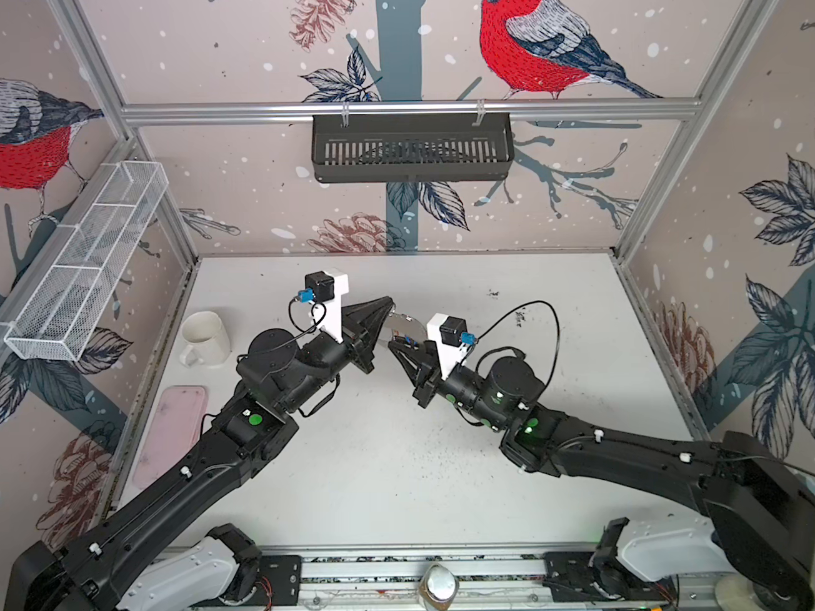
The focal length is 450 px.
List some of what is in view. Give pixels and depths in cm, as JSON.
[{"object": "white ceramic mug", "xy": [204, 333], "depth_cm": 101.2}, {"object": "white wire mesh basket", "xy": [54, 320], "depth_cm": 72.3}, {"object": "aluminium base rail", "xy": [330, 580], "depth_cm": 75.9}]
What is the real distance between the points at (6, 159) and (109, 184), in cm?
19.1
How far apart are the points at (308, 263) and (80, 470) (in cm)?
67.8
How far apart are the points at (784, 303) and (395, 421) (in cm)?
70.8
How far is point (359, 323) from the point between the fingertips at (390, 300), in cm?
7.6
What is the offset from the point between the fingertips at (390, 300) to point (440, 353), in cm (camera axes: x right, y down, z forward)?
6.9, 7.3, -2.9
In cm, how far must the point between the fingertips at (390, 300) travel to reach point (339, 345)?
10.9
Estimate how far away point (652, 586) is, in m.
0.728
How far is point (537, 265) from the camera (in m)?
1.319
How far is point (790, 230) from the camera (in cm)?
73.8
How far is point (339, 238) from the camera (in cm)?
126.9
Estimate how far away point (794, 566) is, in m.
0.411
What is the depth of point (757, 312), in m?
0.808
